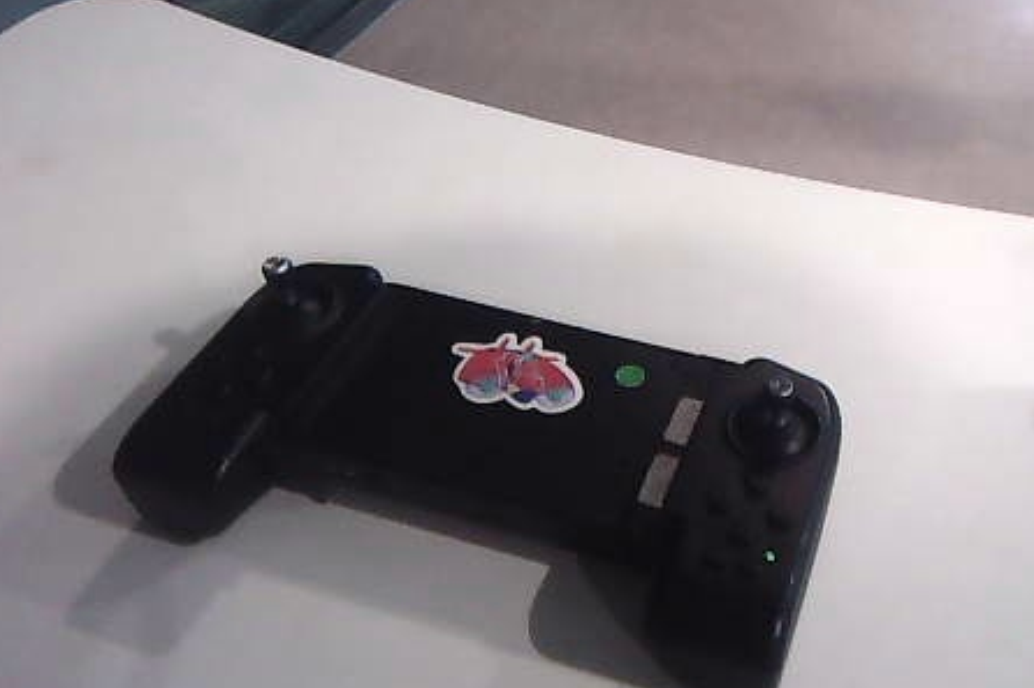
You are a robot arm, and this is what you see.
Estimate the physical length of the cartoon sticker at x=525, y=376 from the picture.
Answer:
42mm
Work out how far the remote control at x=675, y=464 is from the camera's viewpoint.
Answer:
331mm
